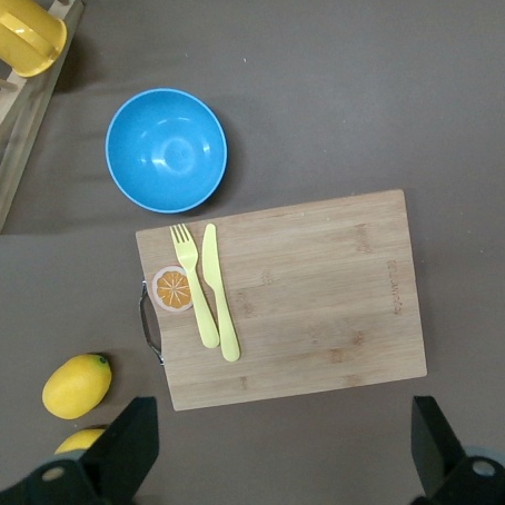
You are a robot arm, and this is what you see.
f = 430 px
### What's the sideways correction so the jaws line up with the orange at (169, 287)? Answer in a sentence.
To be in line with the orange at (169, 287), the fingertips should slide 0.165 meters left.

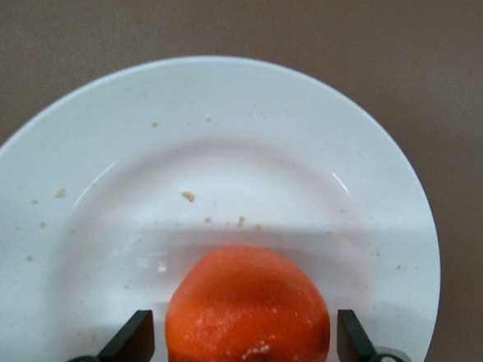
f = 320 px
### What's the sideways correction so the jaws line up with the white plate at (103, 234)? Answer in a sentence.
To be in line with the white plate, the fingertips should slide 0.070 meters left.

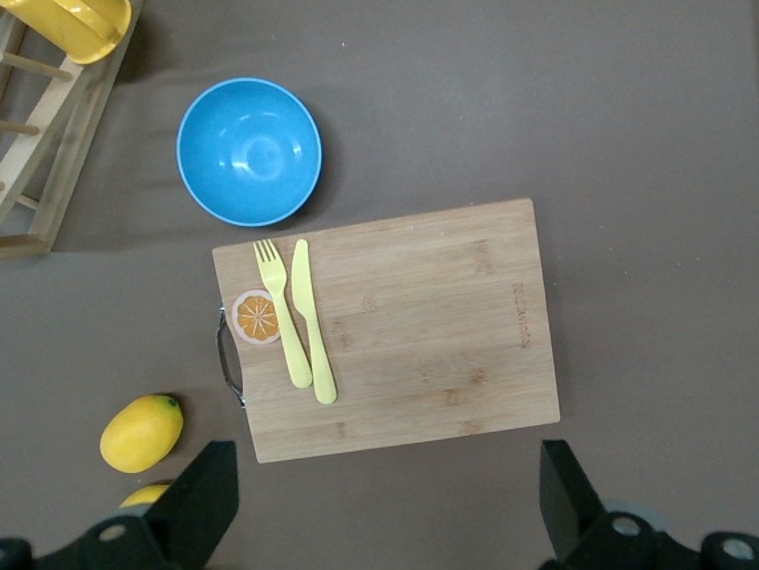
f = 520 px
### What's the sideways correction so the jaws line up with the orange at (254, 314)? Answer in a sentence.
To be in line with the orange at (254, 314), the fingertips should slide 0.162 meters left.

